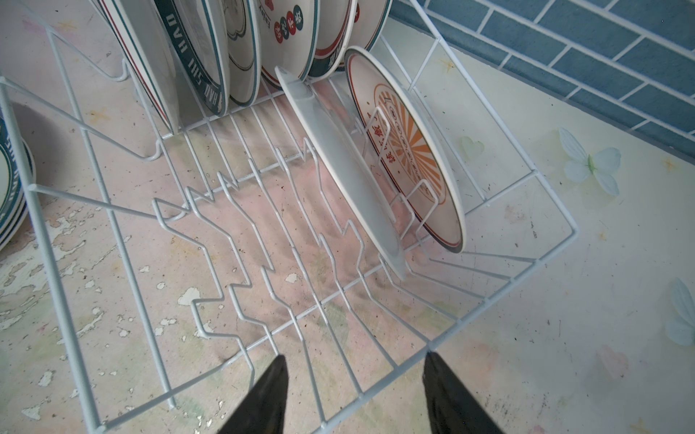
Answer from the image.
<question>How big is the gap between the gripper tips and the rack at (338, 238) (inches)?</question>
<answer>Straight-line range from the fingertips to the rack at (338, 238): 7.6 inches.</answer>
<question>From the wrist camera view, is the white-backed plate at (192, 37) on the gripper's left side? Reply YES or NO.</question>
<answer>YES</answer>
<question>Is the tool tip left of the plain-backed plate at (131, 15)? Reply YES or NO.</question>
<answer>NO</answer>
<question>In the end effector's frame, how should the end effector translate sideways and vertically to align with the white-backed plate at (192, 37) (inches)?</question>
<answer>To center the white-backed plate at (192, 37) on the tool axis, the gripper moves 7.0 inches left and 5.6 inches up.</answer>
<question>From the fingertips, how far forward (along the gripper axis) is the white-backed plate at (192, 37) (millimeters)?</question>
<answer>In the gripper's forward direction, the gap from the tips to the white-backed plate at (192, 37) measures 276 millimeters.</answer>
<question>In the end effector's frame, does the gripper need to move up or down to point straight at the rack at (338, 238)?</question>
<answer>In gripper coordinates, the vertical direction toward the rack at (338, 238) is down.</answer>
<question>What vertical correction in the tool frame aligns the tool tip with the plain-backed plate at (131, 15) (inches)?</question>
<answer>The TCP, moving up or down in the gripper's frame to center on the plain-backed plate at (131, 15), needs to go 5.1 inches up.</answer>
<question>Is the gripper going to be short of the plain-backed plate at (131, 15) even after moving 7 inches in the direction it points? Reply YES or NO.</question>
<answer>NO</answer>
